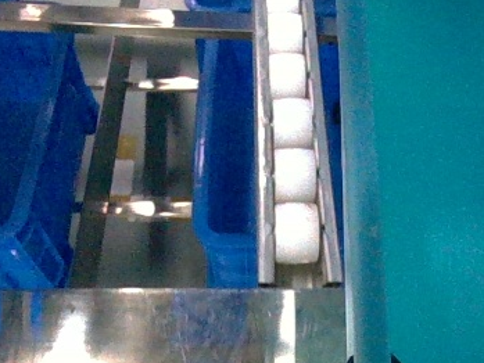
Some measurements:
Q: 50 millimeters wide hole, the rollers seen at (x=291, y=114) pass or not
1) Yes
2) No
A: 1
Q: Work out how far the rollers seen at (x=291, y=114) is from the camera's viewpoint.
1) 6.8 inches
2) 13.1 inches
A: 2
